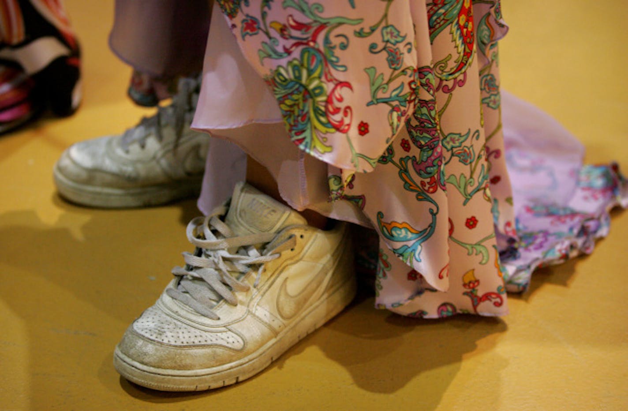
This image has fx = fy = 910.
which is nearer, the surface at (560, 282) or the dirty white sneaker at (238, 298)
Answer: The closer one is the dirty white sneaker at (238, 298).
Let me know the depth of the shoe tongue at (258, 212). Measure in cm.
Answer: 88.4 centimetres, roughly.
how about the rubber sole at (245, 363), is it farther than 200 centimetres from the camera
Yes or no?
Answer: no
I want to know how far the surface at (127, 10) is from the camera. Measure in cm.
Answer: 105.6 centimetres.
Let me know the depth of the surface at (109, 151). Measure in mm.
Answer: Roughly 1126 millimetres from the viewpoint.
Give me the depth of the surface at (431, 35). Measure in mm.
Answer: I'd estimate 802 millimetres.
